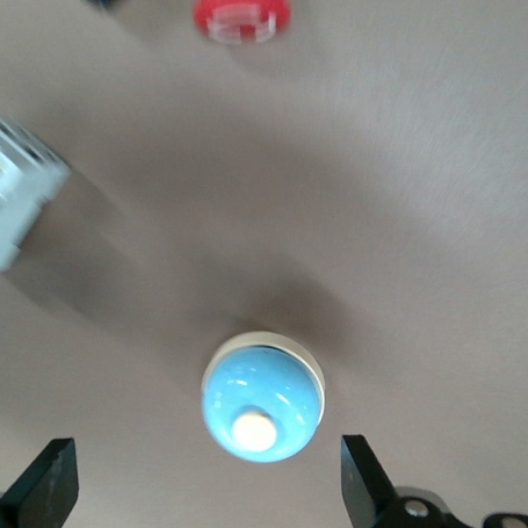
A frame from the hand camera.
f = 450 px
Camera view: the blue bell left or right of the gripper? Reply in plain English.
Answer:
Right, judging by the image.
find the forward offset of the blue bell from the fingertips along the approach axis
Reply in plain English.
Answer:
About 41 millimeters along the axis.
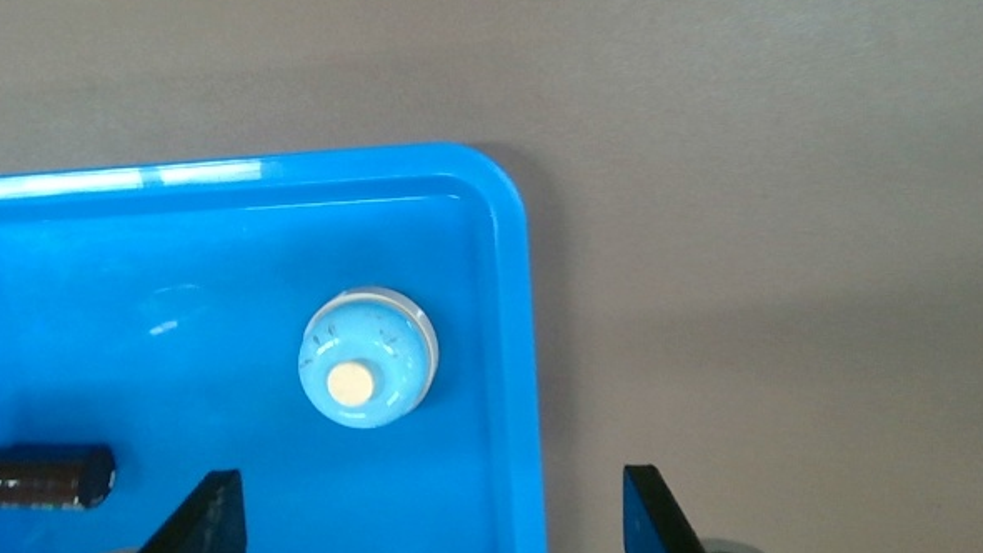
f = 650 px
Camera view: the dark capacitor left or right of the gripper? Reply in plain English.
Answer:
Left, judging by the image.
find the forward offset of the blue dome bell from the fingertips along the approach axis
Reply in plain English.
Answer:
About 113 millimeters along the axis.
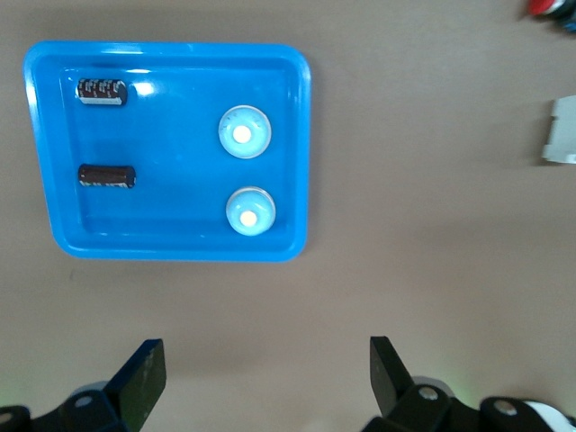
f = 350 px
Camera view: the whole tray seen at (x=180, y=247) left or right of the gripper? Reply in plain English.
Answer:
Left, judging by the image.
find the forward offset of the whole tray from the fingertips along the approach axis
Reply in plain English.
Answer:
About 303 millimeters along the axis.
